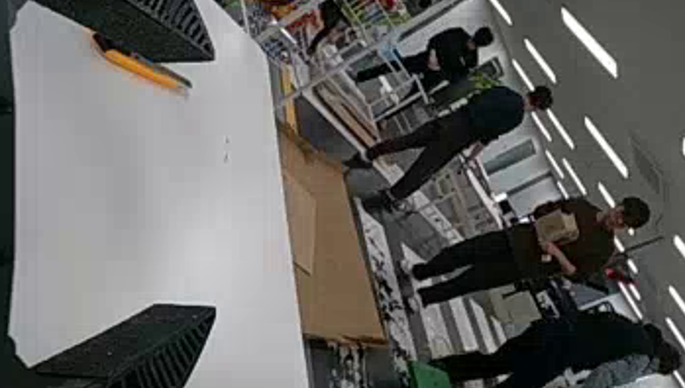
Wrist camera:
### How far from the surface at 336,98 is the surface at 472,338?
roughly 2838 millimeters

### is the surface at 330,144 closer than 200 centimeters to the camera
no

